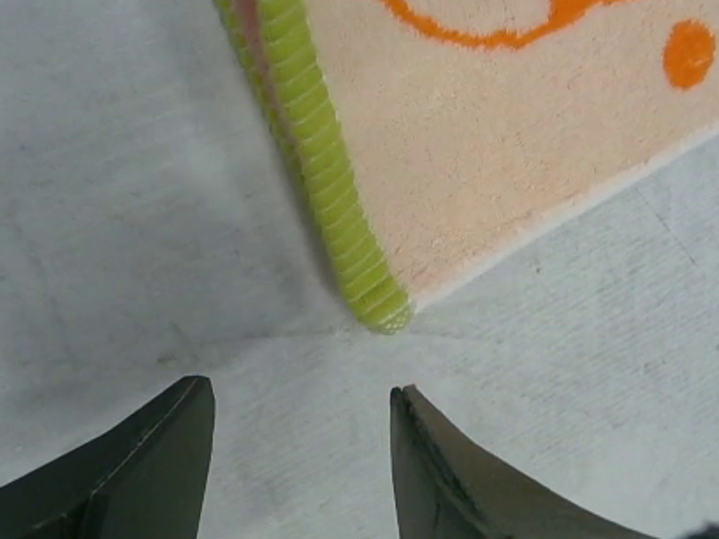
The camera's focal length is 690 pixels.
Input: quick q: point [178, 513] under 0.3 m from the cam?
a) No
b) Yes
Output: b
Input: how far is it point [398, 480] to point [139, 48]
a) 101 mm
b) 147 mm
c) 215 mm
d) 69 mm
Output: a
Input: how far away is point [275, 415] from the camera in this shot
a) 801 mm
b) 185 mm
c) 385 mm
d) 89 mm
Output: b
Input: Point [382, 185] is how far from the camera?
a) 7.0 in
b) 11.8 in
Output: a
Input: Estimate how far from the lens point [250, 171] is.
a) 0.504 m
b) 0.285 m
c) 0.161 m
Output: c
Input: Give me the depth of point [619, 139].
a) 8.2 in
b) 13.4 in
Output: a
